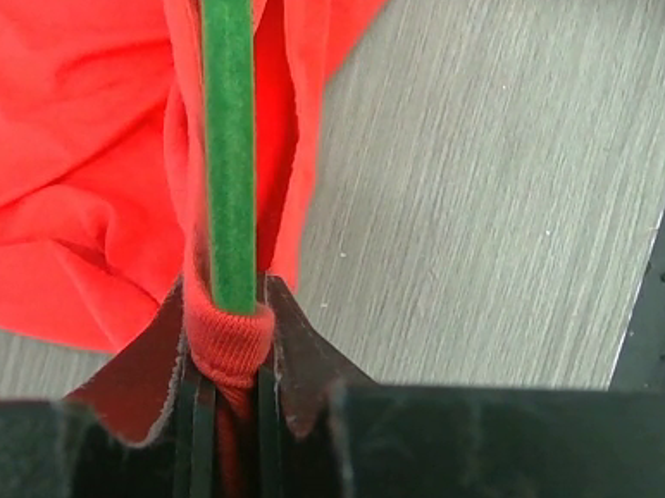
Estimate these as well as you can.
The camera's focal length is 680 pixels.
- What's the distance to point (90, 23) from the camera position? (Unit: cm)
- 45 centimeters
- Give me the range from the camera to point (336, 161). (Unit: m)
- 0.44 meters
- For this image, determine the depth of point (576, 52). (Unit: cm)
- 42 centimeters
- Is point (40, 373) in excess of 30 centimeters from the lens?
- yes
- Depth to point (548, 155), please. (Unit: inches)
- 17 inches
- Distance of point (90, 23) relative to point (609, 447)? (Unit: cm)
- 48 centimeters
